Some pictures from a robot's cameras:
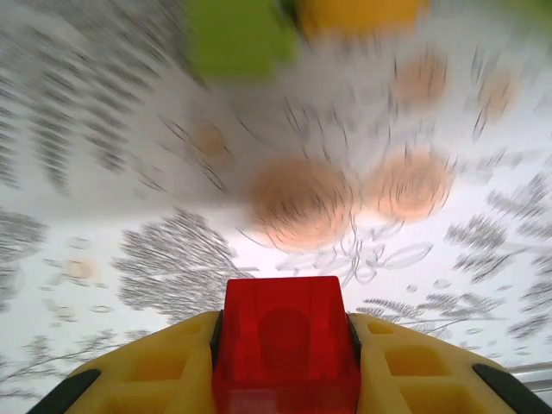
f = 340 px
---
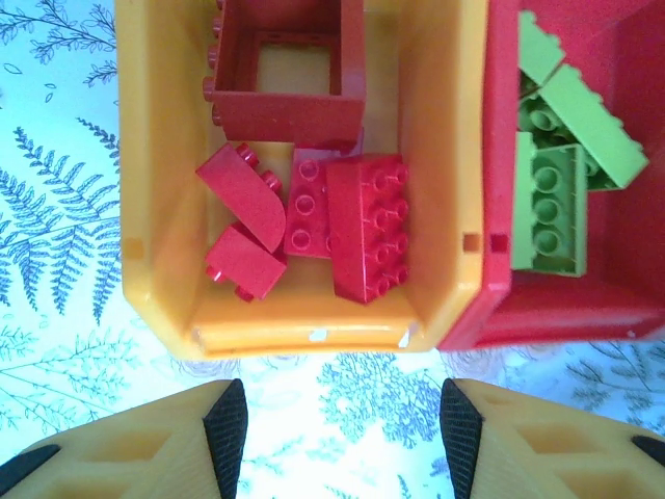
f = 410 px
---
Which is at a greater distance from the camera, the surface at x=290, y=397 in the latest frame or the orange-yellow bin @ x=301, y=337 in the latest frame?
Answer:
The surface at x=290, y=397 in the latest frame
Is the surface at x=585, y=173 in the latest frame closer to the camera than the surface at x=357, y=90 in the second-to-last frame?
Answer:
No
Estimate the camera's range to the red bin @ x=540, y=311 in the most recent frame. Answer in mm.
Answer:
Around 184 millimetres
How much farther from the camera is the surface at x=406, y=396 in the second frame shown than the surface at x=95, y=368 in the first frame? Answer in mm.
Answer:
163 millimetres
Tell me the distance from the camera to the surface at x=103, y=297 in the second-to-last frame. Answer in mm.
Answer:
Around 147 millimetres
